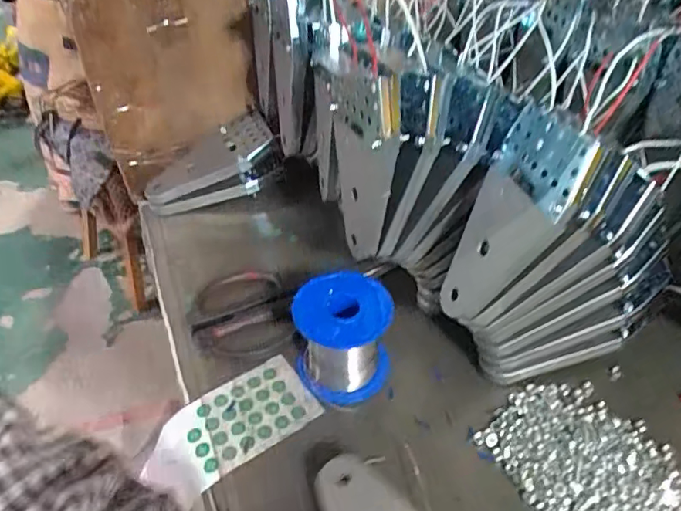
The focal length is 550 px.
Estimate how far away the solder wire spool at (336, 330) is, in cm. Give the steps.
Edge pixels: (343, 270), (343, 406)
Physical span ≈ 9.4 cm
Apparent span = 406 - 270 = 136 px
Distance from the camera = focal length · physical span / apparent span = 550 · 9.4 / 136 = 38.0 cm
